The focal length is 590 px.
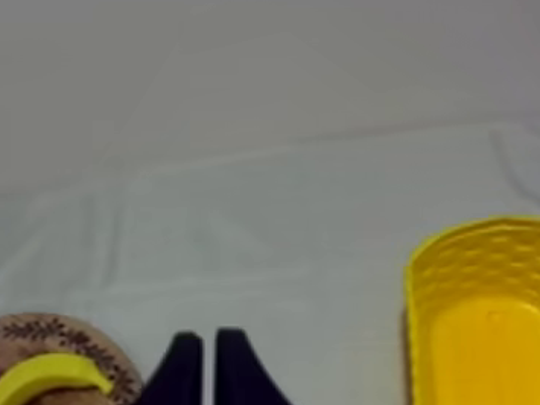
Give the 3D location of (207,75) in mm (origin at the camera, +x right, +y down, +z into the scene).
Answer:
(-68, -140, 638)

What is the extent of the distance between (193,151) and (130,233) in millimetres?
132

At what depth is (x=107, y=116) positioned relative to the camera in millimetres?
672

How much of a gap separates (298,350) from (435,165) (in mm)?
269

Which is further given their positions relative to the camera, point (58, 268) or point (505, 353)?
point (58, 268)

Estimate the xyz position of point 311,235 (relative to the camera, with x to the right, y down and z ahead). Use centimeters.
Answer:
(4.2, 3.4, 60.9)

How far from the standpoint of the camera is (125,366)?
1.714 ft

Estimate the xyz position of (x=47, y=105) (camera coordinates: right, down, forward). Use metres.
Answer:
(-0.260, -0.115, 0.655)

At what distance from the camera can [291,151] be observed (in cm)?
69.6

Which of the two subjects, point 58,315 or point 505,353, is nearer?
point 505,353

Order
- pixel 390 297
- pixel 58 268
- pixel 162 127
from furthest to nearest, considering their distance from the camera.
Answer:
pixel 162 127
pixel 58 268
pixel 390 297

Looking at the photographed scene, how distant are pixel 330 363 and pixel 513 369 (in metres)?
0.165

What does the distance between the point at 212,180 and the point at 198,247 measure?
9.6 centimetres

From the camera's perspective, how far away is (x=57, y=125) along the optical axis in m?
0.677

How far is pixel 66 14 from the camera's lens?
0.577 meters

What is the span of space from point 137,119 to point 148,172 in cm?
6.9

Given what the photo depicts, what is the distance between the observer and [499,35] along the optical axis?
0.607 m

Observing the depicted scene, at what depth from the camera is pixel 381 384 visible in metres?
0.490

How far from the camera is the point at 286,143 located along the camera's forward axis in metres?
0.705

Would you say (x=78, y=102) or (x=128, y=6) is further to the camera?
(x=78, y=102)

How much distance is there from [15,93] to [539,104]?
0.631 meters

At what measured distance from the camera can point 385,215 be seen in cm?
61.1

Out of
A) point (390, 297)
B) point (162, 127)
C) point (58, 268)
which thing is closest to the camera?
point (390, 297)
